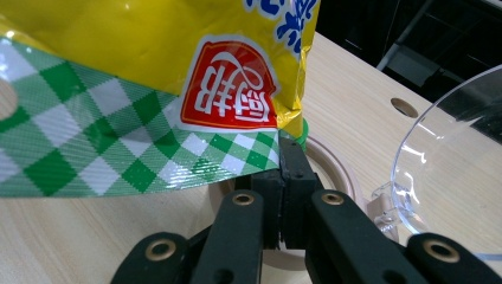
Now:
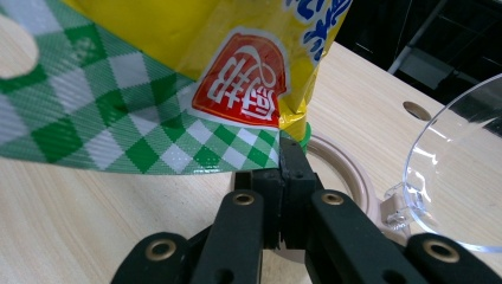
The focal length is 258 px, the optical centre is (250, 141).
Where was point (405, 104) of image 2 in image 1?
[393, 101]
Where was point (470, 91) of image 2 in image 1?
[458, 88]
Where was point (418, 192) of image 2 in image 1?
[406, 193]
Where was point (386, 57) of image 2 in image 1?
[375, 54]
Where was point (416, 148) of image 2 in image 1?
[404, 146]
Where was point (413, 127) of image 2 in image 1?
[401, 124]
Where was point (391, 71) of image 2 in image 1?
[379, 68]
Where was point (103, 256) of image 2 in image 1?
[75, 262]
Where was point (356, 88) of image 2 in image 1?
[345, 84]
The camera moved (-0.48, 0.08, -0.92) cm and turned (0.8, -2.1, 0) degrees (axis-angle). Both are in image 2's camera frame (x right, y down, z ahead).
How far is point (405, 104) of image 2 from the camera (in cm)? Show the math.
Same point in image 1: (393, 101)
Lens distortion: small
Without the rotation = (393, 101) rotated by (-0.8, 2.1, 0) degrees = (405, 104)
Parallax in x = 405 - 405 = 0 px, too small to triangulate
Estimated depth ≈ 43.6 cm
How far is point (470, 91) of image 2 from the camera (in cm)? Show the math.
Same point in image 1: (458, 88)
Lens distortion: small
Without the rotation = (458, 88) rotated by (-0.8, 2.1, 0) degrees = (473, 90)
Parallax in x = 473 - 470 = 3 px, too small to triangulate
Estimated depth ≈ 12.3 cm
